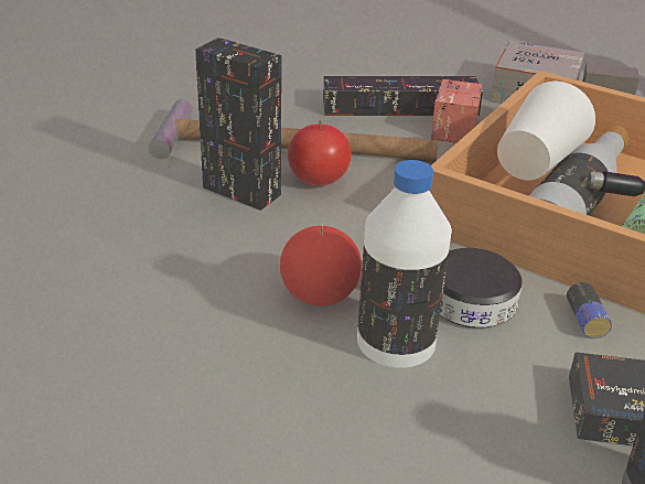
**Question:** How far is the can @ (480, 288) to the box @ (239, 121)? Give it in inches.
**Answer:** About 11.9 inches.

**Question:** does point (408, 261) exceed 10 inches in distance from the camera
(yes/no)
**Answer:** Yes

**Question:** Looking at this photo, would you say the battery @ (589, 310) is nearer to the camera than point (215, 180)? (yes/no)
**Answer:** Yes

